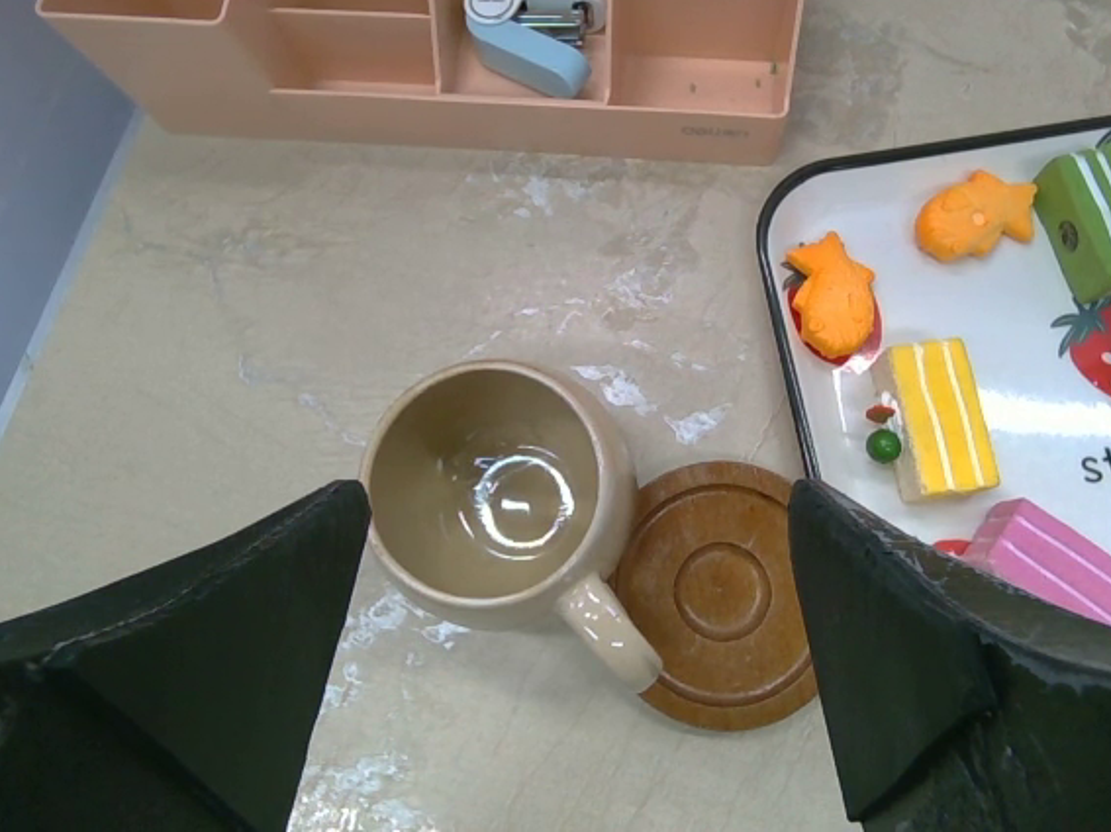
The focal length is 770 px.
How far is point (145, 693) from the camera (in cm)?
7.8
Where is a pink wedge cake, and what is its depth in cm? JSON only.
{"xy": [1023, 547], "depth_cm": 29.7}
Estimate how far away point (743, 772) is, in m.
0.309
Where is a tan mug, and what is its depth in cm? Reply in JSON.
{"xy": [500, 484], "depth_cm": 33.4}
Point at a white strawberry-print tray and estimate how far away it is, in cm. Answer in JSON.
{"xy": [1084, 445], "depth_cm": 33.5}
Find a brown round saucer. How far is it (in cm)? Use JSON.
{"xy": [706, 586], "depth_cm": 32.3}
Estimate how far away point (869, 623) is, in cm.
10.3
